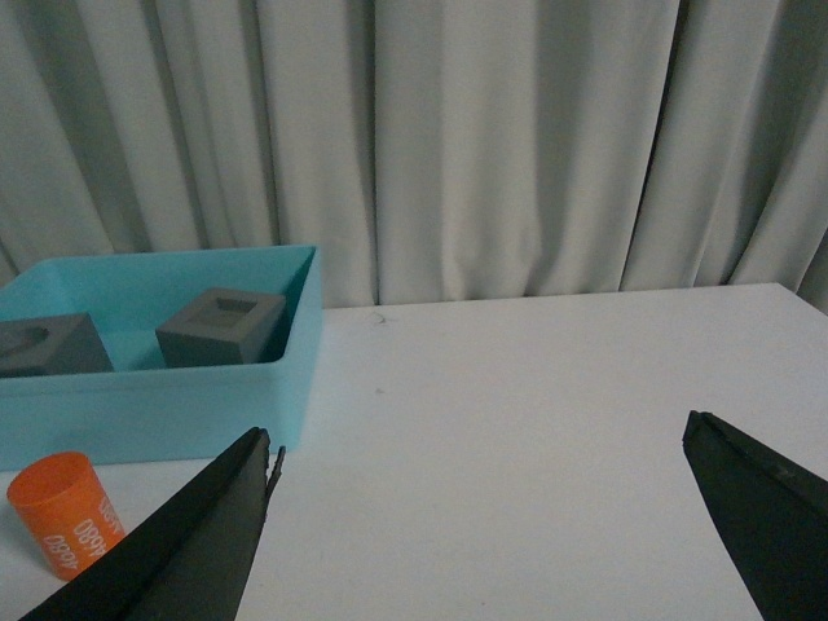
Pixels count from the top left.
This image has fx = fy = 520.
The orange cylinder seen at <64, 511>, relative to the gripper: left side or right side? left
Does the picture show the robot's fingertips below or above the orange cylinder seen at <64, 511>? above
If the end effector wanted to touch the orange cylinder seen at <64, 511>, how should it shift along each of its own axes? 23.6 cm to the left, 20.6 cm down and 14.7 cm forward
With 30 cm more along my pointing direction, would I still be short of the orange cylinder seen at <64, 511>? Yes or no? no
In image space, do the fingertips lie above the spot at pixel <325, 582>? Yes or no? yes
